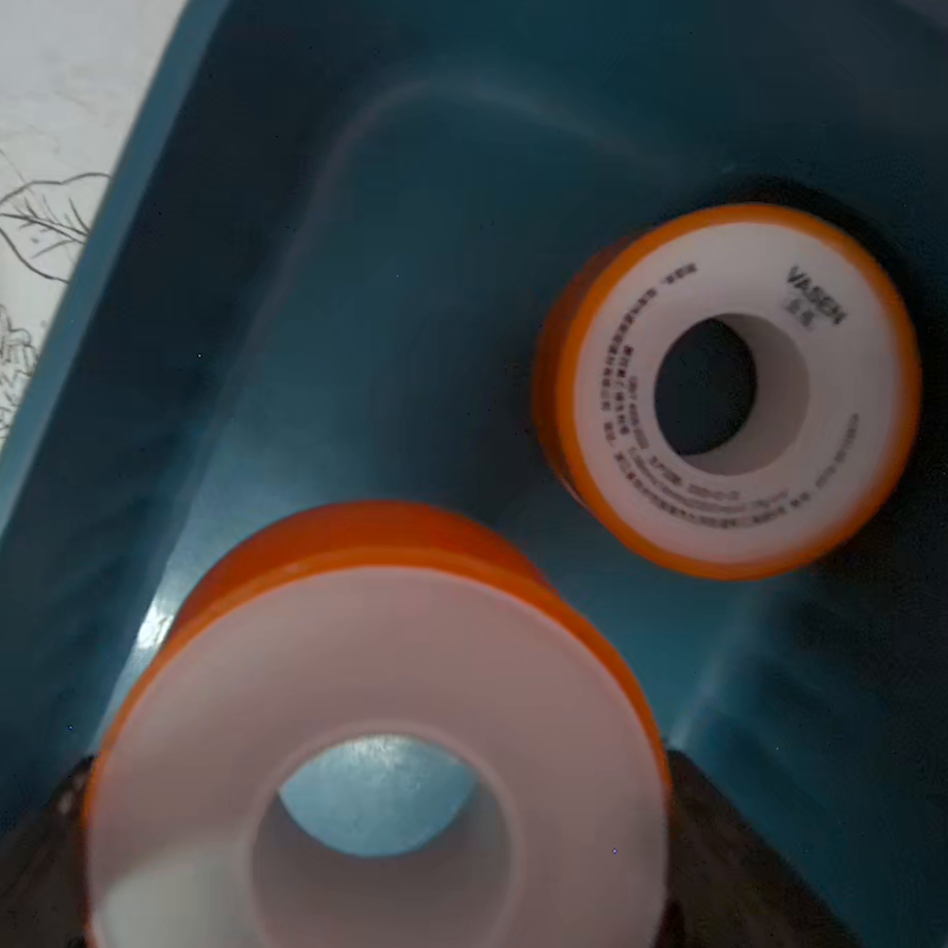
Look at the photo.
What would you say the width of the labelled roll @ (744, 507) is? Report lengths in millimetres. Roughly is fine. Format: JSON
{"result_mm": 72}
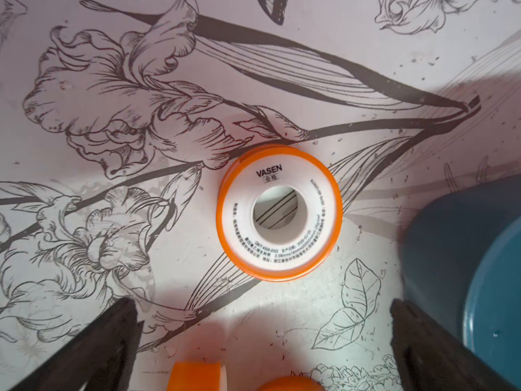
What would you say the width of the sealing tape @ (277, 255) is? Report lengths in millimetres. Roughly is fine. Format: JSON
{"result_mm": 69}
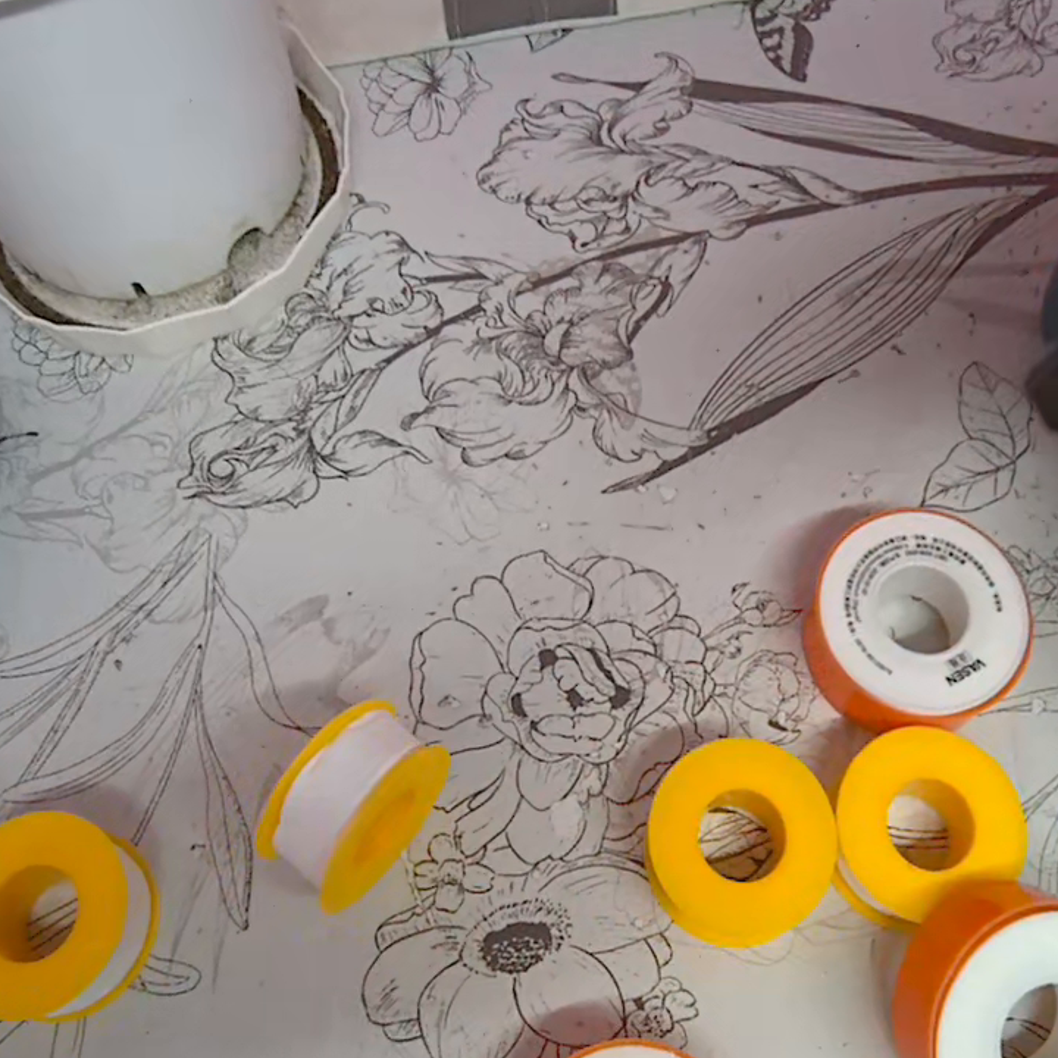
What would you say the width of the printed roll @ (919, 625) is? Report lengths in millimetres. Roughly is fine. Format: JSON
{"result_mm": 74}
